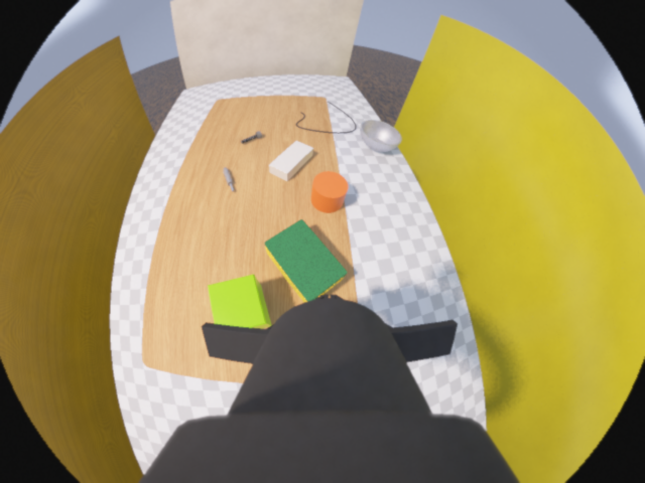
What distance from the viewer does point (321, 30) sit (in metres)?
0.443

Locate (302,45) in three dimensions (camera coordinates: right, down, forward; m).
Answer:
(-0.065, -0.644, 0.487)

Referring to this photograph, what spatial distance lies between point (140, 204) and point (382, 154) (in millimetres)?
479

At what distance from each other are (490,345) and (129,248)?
901 millimetres

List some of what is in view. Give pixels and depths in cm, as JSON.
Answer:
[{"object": "bowl", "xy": [380, 135], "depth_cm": 41.4}, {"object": "plug", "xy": [228, 178], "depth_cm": 31.2}, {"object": "cylinder", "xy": [329, 191], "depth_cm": 28.8}, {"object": "cube", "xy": [239, 303], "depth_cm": 19.5}, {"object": "sponge", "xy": [304, 261], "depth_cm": 24.6}, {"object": "bolt", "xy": [257, 136], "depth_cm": 36.7}]

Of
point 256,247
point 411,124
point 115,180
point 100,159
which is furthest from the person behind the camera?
point 411,124

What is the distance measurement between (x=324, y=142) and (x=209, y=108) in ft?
1.089

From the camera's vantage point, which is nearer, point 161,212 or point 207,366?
point 207,366

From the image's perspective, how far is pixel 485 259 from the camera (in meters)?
0.486

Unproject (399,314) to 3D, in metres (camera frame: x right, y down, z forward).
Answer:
(0.104, 0.099, 0.264)

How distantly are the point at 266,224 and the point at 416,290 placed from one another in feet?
0.775

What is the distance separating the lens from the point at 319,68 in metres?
0.582

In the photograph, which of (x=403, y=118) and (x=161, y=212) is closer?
(x=161, y=212)

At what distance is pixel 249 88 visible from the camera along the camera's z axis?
479 millimetres

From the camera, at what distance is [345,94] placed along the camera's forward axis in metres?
0.509

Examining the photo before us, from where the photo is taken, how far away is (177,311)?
0.225 meters

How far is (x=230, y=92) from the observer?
0.463 meters

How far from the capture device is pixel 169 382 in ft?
0.595
